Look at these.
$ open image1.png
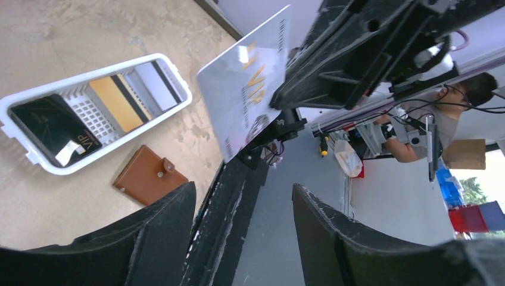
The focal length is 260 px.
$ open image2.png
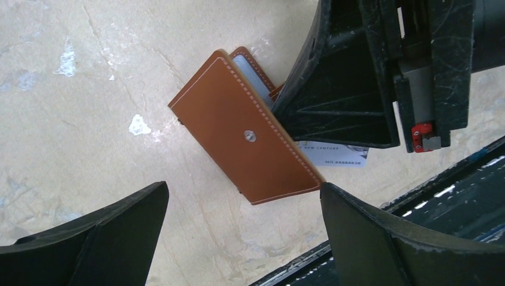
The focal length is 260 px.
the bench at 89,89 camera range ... 20.0 centimetres
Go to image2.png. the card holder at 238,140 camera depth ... 17.4 centimetres
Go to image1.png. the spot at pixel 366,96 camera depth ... 20.7 centimetres
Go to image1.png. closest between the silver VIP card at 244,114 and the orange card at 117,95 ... the silver VIP card
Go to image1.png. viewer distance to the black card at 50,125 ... 30.7 centimetres
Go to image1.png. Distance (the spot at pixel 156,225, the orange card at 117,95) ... 36.2 centimetres
